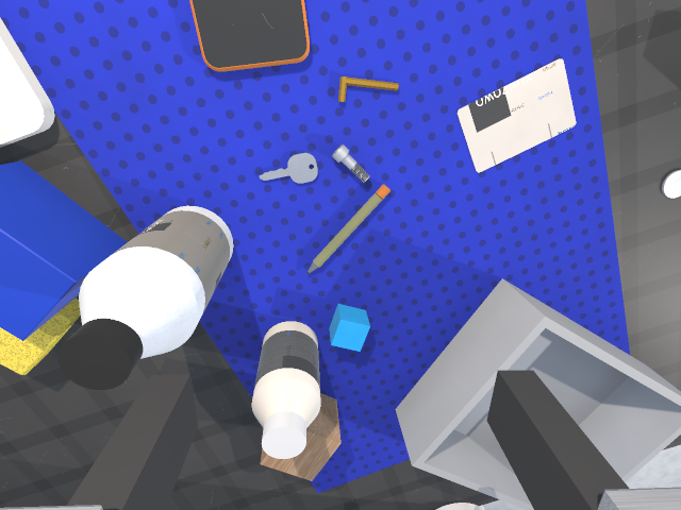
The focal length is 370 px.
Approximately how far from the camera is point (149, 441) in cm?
8.3

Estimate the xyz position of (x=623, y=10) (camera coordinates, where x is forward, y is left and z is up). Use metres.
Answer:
(0.268, -0.206, 0.179)

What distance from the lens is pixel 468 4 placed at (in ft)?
0.846

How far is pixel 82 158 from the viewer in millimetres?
275

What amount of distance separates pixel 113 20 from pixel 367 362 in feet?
1.119

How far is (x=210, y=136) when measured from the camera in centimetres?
27.6

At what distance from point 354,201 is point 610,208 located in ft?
0.750

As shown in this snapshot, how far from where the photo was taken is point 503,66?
10.82 inches

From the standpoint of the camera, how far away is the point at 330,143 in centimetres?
28.5

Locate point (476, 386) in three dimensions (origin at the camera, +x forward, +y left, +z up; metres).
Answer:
(0.309, -0.114, -0.111)

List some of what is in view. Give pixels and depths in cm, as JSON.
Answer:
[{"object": "hex key", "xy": [363, 84], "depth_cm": 26.7}, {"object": "card", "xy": [518, 116], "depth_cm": 28.9}, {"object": "bottle", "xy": [146, 296], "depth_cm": 18.5}, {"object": "pen", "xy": [349, 227], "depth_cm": 30.4}, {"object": "bolt", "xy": [350, 163], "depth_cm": 28.2}, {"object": "block", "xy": [349, 327], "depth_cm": 31.7}]

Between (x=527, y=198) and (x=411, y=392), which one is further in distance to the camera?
(x=411, y=392)

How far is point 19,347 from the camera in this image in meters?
0.292

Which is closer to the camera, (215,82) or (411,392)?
(215,82)

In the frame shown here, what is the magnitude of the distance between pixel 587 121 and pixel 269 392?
326 millimetres

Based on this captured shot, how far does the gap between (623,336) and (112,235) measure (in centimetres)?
49.3

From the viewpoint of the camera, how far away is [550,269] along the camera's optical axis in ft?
1.130

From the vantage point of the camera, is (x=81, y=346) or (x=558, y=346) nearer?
(x=81, y=346)
